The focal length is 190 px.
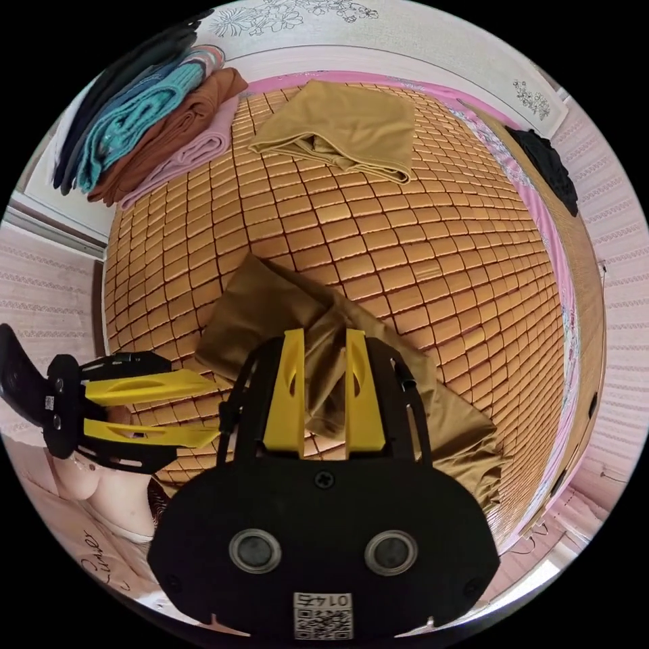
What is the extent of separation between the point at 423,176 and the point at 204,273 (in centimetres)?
34.3

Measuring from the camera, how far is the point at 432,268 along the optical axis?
20.5 centimetres

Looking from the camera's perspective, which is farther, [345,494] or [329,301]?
[329,301]

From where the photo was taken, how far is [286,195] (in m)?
0.203

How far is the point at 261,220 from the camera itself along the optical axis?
0.656 feet

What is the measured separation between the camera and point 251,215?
0.653 ft

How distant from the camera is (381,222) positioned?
20.6 centimetres

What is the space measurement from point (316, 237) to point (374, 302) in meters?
0.100

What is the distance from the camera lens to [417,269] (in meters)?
0.205

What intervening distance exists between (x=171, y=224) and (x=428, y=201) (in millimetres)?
374

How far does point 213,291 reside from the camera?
0.194 metres

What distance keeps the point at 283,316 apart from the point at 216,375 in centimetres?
10.2

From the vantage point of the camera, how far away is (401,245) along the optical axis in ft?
0.677

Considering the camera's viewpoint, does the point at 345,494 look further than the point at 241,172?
No

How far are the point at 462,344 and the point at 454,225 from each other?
0.554ft

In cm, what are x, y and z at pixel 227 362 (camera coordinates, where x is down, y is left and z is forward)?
(3.3, 10.4, 18.4)

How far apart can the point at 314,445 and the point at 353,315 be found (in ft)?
0.509

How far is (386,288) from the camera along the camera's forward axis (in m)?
0.202

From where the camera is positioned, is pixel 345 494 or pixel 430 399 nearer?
pixel 345 494

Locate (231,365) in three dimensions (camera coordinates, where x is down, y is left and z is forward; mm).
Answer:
(37, 99, 183)

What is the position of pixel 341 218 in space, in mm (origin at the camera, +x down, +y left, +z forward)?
(-134, -18, 206)
